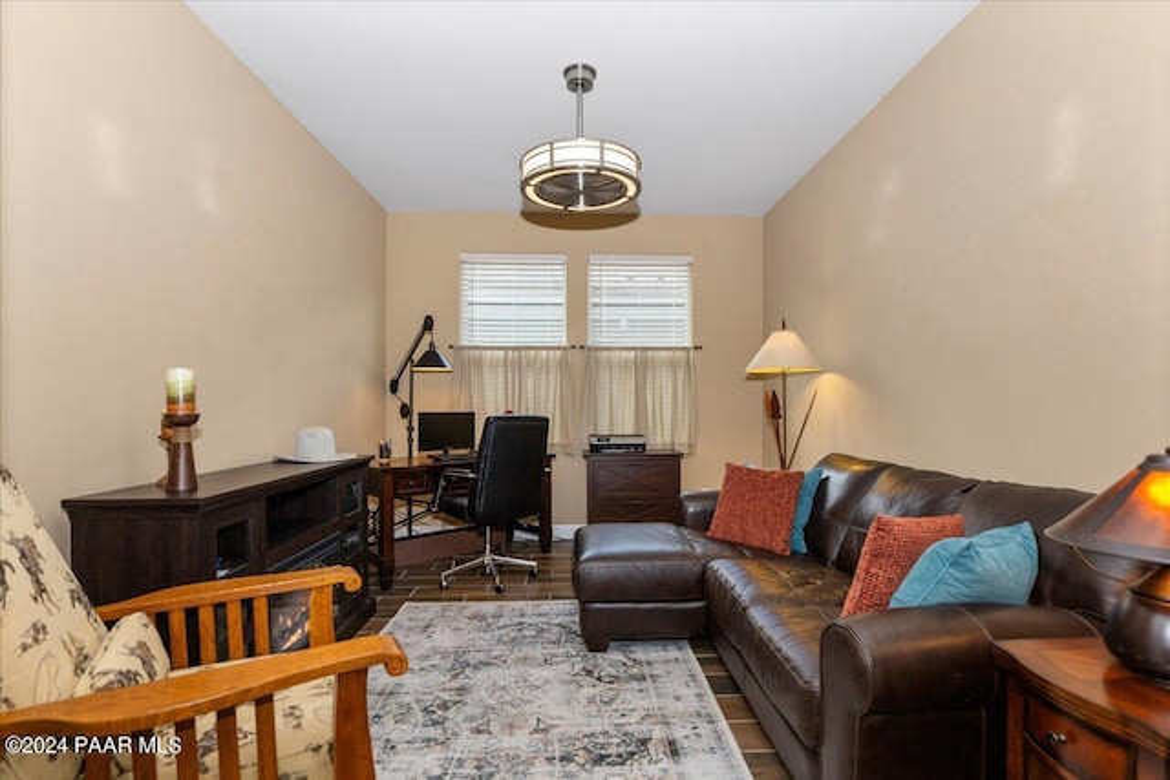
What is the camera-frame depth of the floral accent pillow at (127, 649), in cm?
130.6
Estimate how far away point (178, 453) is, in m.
1.997
